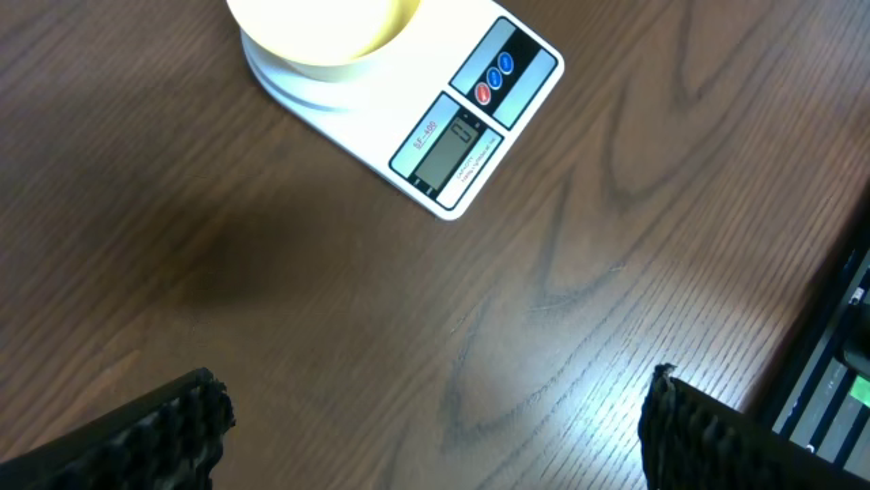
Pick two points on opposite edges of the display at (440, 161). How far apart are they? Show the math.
Real span ≈ 5.2 cm
Opposite edges: (425, 182), (468, 124)
Span in pixels = √((468 - 425)² + (182 - 124)²) = 72 px
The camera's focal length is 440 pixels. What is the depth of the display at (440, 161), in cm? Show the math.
Depth = focal length × real span / span in pixels = 440 × 5.2 / 72 = 31.8 cm
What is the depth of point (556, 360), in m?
0.311
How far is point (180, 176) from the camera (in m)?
0.319
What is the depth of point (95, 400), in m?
0.298
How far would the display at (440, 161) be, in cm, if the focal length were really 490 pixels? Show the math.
Depth = focal length × real span / span in pixels = 490 × 5.2 / 72 = 35.4 cm
